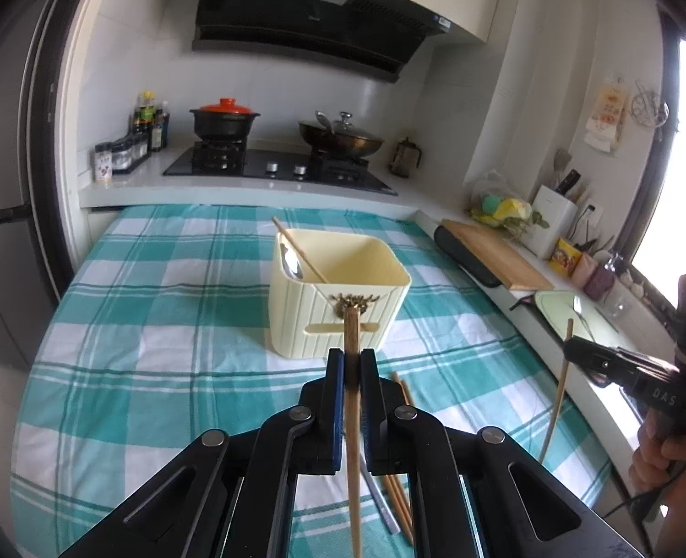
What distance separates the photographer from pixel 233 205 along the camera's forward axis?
26.57 inches

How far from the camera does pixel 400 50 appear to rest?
2.816ft

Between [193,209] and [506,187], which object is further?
[506,187]

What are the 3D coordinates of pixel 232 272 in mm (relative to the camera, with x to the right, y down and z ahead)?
(-191, -13, 467)

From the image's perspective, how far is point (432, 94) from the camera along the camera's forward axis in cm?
105.9

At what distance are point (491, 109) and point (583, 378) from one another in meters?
0.912

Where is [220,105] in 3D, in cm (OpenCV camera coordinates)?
(-40.0, -56.3, 73.2)

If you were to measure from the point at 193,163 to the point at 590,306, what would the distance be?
4.180 ft

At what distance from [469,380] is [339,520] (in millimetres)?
287

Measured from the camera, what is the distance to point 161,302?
36.4 centimetres

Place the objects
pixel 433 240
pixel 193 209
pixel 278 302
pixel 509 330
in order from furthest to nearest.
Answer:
pixel 433 240
pixel 193 209
pixel 509 330
pixel 278 302

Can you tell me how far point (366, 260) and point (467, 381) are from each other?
246mm

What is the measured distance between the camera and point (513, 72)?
0.697m

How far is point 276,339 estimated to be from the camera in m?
0.346

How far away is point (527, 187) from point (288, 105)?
1019 mm

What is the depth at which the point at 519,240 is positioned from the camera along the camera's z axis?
91.0 cm

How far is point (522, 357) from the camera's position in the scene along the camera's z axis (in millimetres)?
457

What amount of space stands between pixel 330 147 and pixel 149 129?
71.9cm

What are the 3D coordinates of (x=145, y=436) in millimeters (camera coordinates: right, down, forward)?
(-208, 162, 207)

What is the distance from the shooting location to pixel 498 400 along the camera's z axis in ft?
1.179

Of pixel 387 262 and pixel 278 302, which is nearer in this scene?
pixel 278 302

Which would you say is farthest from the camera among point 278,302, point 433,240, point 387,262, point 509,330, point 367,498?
point 433,240

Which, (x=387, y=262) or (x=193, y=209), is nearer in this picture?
(x=387, y=262)
